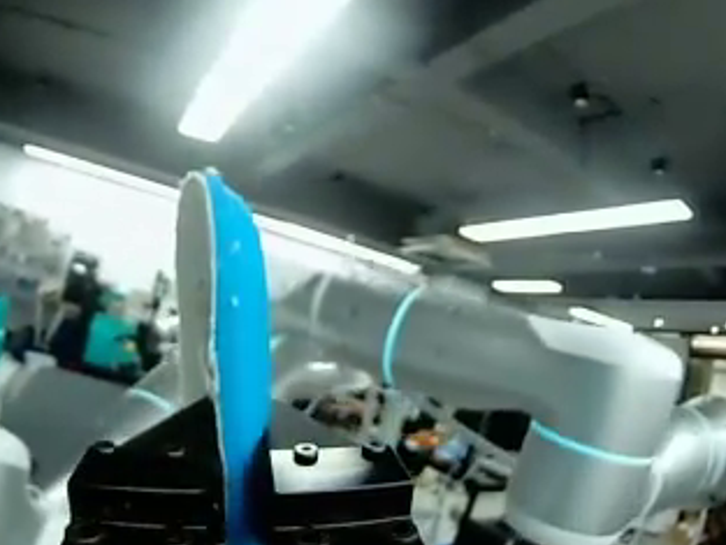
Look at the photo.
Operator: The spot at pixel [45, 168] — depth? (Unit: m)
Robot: Approximately 3.96 meters
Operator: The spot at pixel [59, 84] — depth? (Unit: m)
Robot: Approximately 3.48 meters
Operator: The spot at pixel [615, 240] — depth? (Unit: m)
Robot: Approximately 4.59 meters
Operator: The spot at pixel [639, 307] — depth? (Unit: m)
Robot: Approximately 5.63 meters
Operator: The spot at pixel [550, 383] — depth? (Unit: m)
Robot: Approximately 0.38 meters
